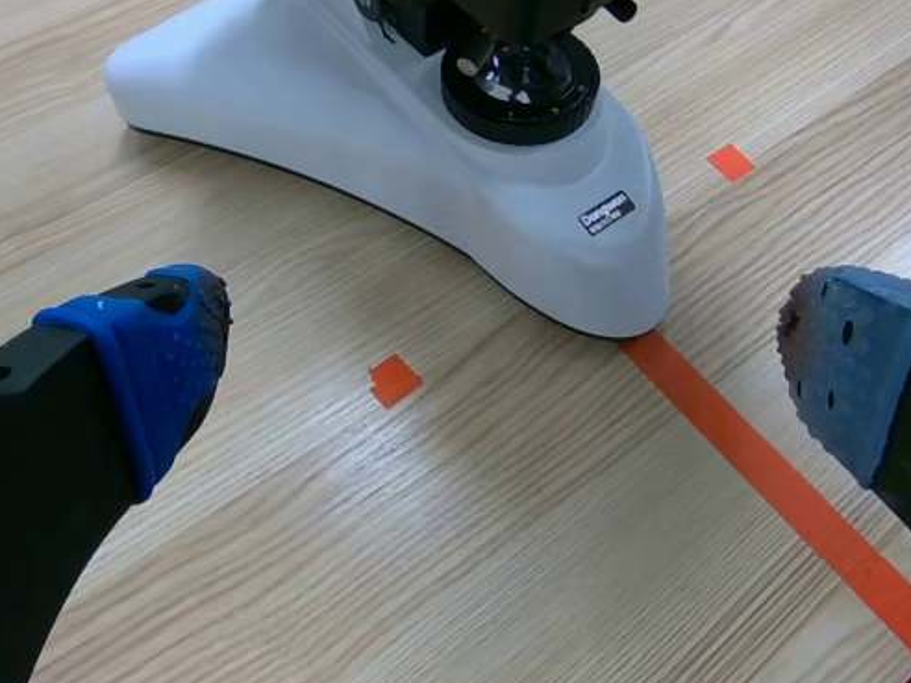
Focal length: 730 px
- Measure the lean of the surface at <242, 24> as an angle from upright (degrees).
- Around 72°
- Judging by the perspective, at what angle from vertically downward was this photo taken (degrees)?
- Around 28°
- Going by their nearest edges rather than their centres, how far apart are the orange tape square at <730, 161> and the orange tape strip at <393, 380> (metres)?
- Around 0.20 m
